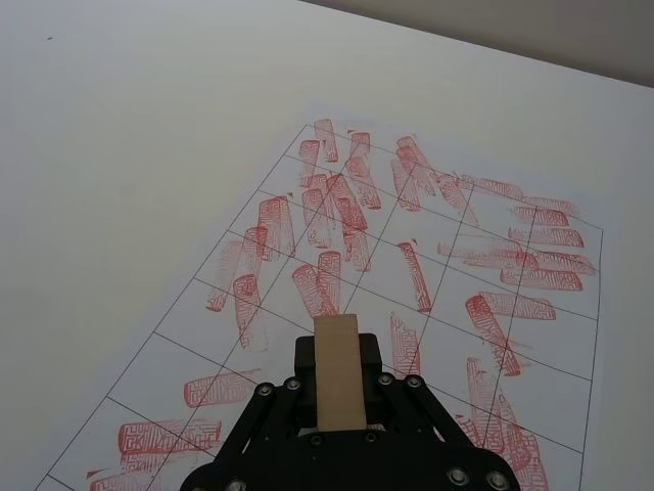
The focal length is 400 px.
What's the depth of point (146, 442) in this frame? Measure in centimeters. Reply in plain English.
Looking through the camera, point (146, 442) is about 16.4 cm away.
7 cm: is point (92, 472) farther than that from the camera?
Yes.
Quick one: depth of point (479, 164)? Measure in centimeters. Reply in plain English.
Relative to the camera, point (479, 164) sits at a depth of 25.8 cm.
